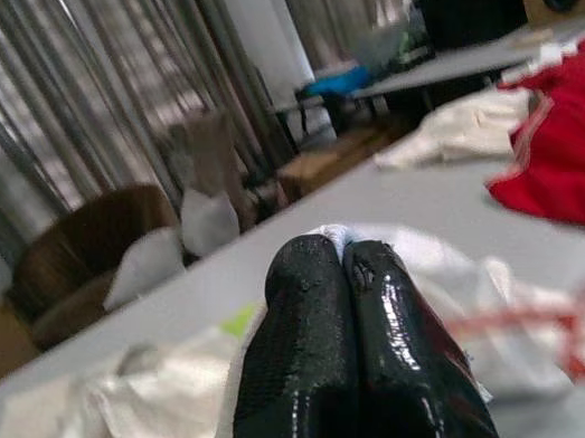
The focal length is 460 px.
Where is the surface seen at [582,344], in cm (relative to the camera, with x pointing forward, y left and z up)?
(29.8, -19.7, -8.5)

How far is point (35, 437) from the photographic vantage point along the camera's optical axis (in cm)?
38.3

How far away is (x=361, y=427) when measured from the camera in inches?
2.45

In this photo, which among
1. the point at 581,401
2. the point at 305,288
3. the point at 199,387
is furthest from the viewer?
the point at 199,387

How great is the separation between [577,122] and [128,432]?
1.716 ft

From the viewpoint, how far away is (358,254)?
3.26 inches

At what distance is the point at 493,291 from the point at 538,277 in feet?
0.386

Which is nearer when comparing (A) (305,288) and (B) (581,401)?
(A) (305,288)

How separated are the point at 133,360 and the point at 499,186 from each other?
442 millimetres

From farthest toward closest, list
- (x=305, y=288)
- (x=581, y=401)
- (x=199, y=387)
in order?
(x=199, y=387)
(x=581, y=401)
(x=305, y=288)

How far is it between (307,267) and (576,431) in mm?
261

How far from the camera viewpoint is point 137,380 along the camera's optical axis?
352 mm

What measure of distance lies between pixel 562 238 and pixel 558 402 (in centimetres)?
19.6

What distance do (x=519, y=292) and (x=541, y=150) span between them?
21.1cm

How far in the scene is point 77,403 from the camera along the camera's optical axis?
1.326ft

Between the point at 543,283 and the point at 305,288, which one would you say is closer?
the point at 305,288

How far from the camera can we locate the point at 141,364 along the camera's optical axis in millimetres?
432

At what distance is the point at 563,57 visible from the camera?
0.812 metres

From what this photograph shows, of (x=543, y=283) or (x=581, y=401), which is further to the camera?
(x=543, y=283)

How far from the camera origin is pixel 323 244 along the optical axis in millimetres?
86

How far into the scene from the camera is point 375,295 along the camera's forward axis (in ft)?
0.231

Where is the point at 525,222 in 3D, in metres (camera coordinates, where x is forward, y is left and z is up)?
(0.464, -0.243, -0.004)

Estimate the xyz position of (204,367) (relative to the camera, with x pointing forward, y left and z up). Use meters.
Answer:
(0.360, 0.070, -0.118)
